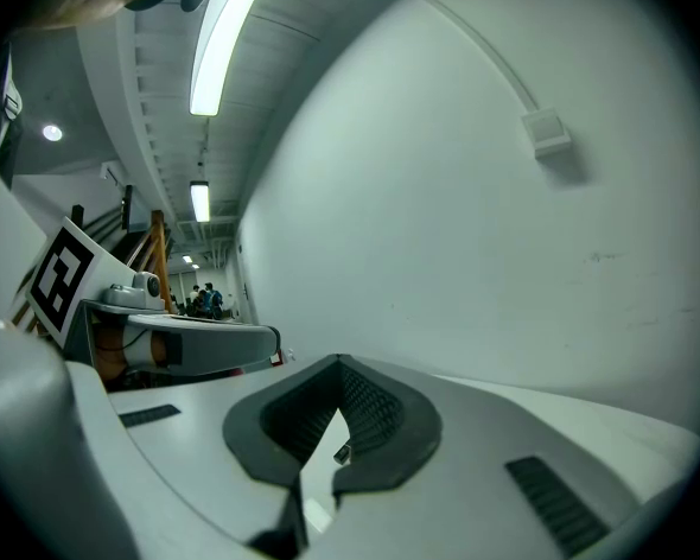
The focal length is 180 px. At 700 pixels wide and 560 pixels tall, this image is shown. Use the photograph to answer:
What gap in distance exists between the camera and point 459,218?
400 mm

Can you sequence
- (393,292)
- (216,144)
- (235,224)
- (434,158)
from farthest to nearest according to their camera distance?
(235,224) → (216,144) → (393,292) → (434,158)

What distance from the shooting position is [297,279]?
45.95 inches

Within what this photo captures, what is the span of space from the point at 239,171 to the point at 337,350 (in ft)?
8.026

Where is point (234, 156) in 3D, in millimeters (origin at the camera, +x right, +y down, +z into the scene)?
(-1322, -1413, 1562)

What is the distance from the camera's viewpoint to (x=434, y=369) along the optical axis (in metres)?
0.520

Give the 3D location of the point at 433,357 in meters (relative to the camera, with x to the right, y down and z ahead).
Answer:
(0.264, 0.247, 0.521)

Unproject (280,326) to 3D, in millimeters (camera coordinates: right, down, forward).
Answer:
(-666, 458, 1643)

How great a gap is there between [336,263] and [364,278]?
181 mm

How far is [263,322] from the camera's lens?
220.5 cm

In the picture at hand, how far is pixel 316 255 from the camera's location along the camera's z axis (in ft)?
3.069

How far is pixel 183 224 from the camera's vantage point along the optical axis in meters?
2.505

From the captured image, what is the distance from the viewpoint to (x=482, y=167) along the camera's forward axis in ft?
1.071

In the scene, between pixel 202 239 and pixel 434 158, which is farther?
pixel 202 239

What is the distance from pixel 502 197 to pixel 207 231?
14.213 feet

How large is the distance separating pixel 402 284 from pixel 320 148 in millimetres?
750

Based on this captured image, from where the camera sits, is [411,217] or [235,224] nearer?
[411,217]

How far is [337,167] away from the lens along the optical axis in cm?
69.0

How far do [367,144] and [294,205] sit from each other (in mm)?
632

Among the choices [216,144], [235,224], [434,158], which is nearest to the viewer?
[434,158]

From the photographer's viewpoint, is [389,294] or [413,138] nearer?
[413,138]

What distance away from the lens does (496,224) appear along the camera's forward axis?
0.339 m

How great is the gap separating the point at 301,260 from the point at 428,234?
0.787 metres
